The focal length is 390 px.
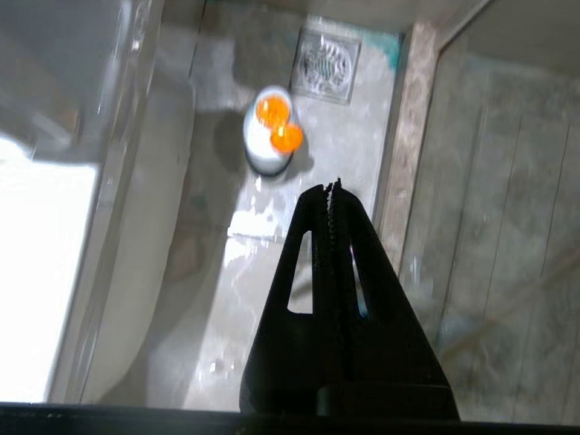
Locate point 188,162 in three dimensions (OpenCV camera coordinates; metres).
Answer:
(-0.167, -0.090, 0.629)

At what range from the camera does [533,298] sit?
0.62m

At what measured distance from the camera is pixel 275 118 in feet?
1.19

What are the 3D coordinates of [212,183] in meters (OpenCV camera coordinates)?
(-0.127, -0.055, 0.629)

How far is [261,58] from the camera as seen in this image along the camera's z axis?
2.085 feet

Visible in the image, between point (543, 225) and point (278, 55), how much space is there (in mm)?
518

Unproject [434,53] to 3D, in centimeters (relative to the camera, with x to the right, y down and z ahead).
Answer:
(22.2, -25.3, 59.2)

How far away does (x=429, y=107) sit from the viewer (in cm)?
59.4

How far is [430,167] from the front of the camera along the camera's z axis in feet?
2.02

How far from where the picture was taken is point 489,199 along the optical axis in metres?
0.63

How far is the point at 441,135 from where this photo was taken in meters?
0.61

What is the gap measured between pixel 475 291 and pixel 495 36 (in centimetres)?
39.3

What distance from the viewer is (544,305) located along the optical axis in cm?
61.9

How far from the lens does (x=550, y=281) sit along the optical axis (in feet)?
2.04

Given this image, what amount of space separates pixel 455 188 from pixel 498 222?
0.09 meters

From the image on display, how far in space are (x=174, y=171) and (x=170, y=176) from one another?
0.63 inches

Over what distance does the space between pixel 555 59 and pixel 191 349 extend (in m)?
0.73

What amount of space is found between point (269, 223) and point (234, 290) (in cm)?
12.1
